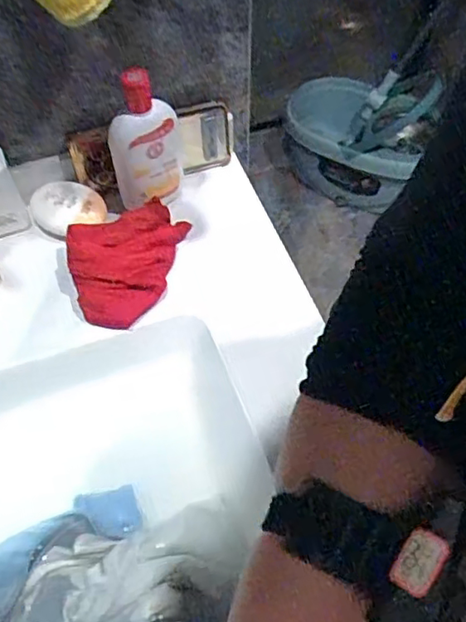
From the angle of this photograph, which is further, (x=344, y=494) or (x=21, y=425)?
(x=21, y=425)

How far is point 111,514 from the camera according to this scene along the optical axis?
1.816 ft

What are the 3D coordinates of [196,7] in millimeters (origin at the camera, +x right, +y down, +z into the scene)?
(-33, -281, 563)

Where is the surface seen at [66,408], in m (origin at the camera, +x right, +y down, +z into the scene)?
(-0.159, 0.093, 0.582)

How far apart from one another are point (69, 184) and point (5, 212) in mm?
67

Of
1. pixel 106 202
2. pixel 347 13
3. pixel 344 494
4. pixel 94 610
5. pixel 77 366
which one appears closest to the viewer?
pixel 344 494

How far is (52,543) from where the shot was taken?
532mm

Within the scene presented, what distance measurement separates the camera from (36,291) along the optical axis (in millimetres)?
595

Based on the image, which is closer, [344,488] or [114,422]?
[344,488]

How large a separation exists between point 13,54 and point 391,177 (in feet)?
4.019

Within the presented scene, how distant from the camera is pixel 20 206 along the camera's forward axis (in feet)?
2.001

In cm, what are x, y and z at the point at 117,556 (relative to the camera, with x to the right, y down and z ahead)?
(-10.0, 21.2, 52.5)

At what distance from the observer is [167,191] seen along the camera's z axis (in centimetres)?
62.6

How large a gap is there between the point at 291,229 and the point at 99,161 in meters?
1.067

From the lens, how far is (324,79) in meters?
1.541

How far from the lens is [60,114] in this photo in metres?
0.583

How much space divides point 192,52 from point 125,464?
1.331 ft

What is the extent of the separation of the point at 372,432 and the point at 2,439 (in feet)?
1.288

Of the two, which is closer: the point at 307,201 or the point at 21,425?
the point at 21,425

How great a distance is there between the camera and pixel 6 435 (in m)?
0.573

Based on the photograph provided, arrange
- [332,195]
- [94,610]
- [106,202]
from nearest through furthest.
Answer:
[94,610] → [106,202] → [332,195]

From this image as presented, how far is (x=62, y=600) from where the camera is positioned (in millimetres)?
508

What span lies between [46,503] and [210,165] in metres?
0.391
